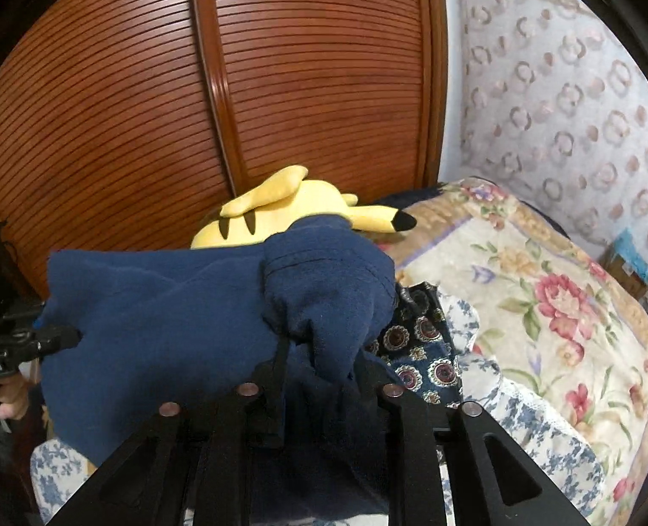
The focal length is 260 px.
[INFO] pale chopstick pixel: not in view
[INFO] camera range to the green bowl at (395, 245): not in view
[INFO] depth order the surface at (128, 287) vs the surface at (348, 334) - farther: the surface at (128, 287)
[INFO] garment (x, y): (177, 322)
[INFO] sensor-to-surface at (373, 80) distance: 24 in
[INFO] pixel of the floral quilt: (538, 296)
